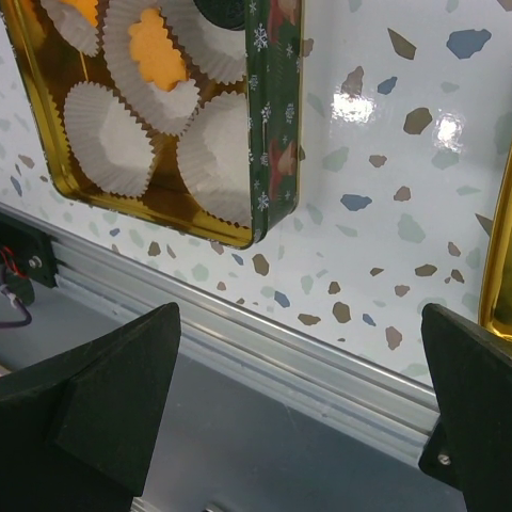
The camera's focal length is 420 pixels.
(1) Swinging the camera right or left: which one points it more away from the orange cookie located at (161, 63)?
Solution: Right
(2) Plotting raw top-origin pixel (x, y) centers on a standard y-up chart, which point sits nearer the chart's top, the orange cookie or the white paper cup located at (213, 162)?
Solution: The white paper cup
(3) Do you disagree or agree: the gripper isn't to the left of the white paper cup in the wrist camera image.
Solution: Agree
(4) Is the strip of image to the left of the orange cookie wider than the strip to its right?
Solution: No
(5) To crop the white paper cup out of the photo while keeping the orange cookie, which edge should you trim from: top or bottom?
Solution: Bottom
